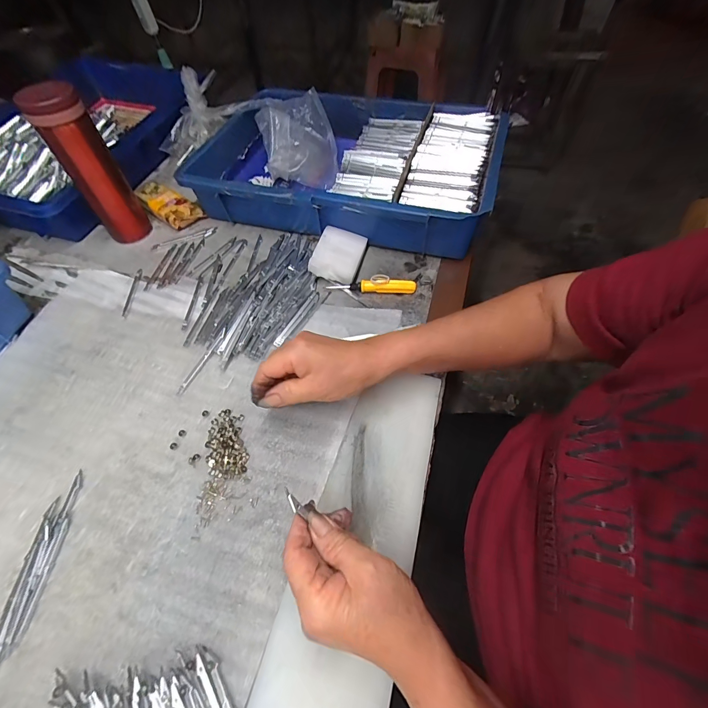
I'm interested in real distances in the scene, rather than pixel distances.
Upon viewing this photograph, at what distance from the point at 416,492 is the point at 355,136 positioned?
23.24 inches

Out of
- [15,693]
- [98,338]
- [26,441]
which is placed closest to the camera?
[15,693]

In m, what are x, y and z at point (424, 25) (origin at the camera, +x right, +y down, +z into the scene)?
(0.238, -1.111, 1.191)

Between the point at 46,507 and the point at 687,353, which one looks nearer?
the point at 687,353

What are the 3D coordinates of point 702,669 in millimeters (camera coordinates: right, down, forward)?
(156, 142, 158)

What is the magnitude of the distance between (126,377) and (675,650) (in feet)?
1.587

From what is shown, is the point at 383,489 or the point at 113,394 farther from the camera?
the point at 113,394

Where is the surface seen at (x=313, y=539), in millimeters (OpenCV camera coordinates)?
(-28, 128, 242)

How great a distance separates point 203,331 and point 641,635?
44.6 centimetres

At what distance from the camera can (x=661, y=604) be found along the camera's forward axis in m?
0.183

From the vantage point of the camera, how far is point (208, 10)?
4.553 feet

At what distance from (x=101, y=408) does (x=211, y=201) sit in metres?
0.310

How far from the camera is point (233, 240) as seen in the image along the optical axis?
20.46 inches

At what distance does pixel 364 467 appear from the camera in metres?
0.328

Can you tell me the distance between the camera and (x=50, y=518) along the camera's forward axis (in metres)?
0.313

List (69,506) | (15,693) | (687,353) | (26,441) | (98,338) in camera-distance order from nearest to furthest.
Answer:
(687,353)
(15,693)
(69,506)
(26,441)
(98,338)

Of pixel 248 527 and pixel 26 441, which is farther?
pixel 26 441

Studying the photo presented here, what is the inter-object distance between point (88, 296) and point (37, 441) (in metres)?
0.196

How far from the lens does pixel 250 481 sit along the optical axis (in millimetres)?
332

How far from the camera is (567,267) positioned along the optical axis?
1.252 m

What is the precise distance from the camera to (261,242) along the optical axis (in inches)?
20.19

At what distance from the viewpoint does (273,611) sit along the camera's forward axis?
0.275 m
